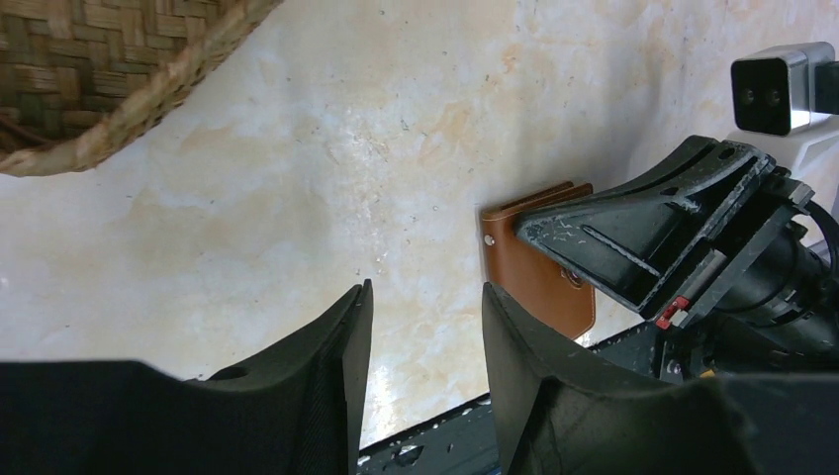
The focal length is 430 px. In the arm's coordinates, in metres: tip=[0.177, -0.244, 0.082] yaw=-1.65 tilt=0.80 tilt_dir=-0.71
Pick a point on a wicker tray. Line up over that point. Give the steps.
Wicker tray: at (106, 59)
Spot straight below the gripper: (350, 245)
Gap right in the image ≈ -0.085 m
Gap up in the image ≈ 0.078 m
Image right, in the arm's axes = (cos(yaw), sin(yaw)) = (cos(-1.65), sin(-1.65)) = (-0.079, -0.997)
Image up, in the arm's axes = (-sin(yaw), cos(yaw)) = (0.997, -0.079)
Move = gap right · image right + gap up · image up = -0.085 · (-0.079, -0.997) + 0.078 · (0.997, -0.079) = (0.084, 0.079) m
Target = tip + move = (0.177, -0.244) + (0.084, 0.079) = (0.261, -0.165) m
Length of the move = √(0.084² + 0.079²) = 0.115 m
Already lined up (within 0.02 m)? 0.115 ≥ 0.02, so no
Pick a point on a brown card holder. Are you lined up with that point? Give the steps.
Brown card holder: at (554, 296)
Spot straight below the gripper: (350, 245)
Gap right in the image ≈ 0.130 m
Gap up in the image ≈ -0.049 m
Image right, in the arm's axes = (cos(yaw), sin(yaw)) = (cos(-1.65), sin(-1.65)) = (-0.079, -0.997)
Image up, in the arm's axes = (-sin(yaw), cos(yaw)) = (0.997, -0.079)
Move = gap right · image right + gap up · image up = 0.130 · (-0.079, -0.997) + (-0.049) · (0.997, -0.079) = (-0.059, -0.126) m
Target = tip + move = (0.177, -0.244) + (-0.059, -0.126) = (0.118, -0.370) m
Length of the move = √((-0.059)² + (-0.126)²) = 0.139 m
Lined up (within 0.02 m)? 0.139 ≥ 0.02, so no
